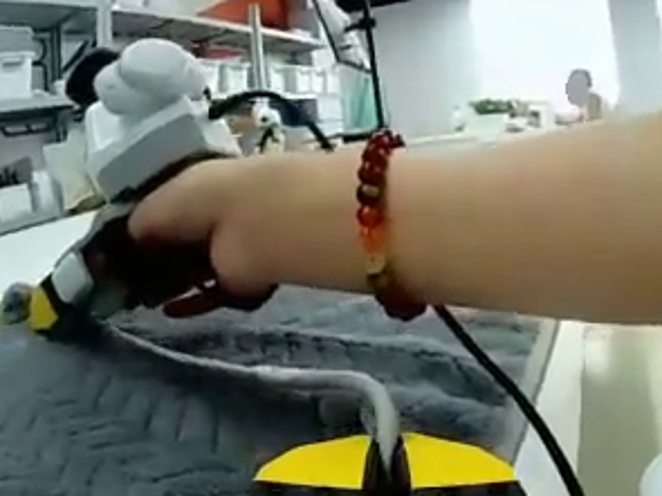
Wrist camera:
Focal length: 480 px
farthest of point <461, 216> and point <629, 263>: point <461, 216>
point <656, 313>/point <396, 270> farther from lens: point <396, 270>
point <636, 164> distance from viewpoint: 12 centimetres
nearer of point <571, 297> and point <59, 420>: point <571, 297>
